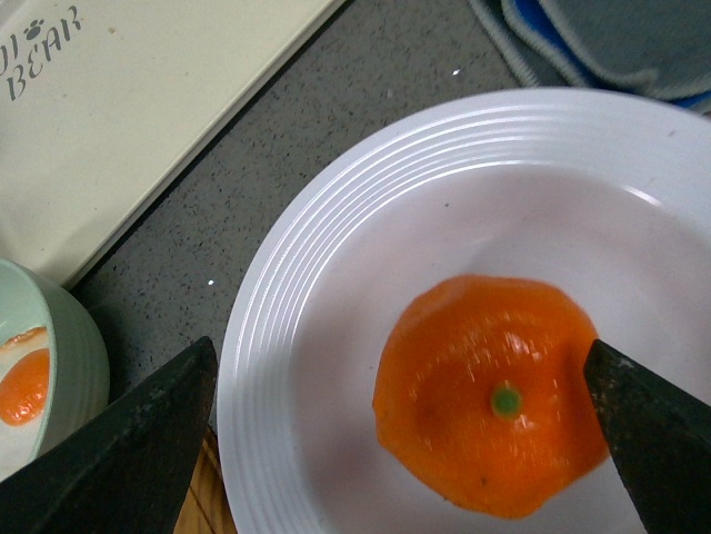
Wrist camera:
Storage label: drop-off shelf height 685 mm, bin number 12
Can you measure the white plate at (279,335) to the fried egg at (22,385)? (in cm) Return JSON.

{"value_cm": 15.1}

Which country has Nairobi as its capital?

Nairobi is the capital of Kenya.

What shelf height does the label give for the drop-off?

The label gives a drop-off shelf height of 685 mm.

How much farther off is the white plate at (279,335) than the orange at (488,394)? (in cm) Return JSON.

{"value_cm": 7.8}

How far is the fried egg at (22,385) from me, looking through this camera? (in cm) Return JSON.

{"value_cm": 22.9}

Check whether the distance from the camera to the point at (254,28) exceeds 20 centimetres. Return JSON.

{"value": true}

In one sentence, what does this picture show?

It shows my gripper over a white plate holding a round orange item with a green spot, with a pale green bowl, a cream panel and some cloths nearby.

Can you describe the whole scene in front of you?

A white plate with a ridged rim sits on a speckled grey surface, holding a shiny round orange item with a green spot on it. To the left are a pale green bowl with something orange and white inside and a cream-coloured panel with dark lettering, and folded grey and blue cloths lie at the top right. My dark gripper fingers reach in from the lower edges.

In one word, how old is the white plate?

Unknown

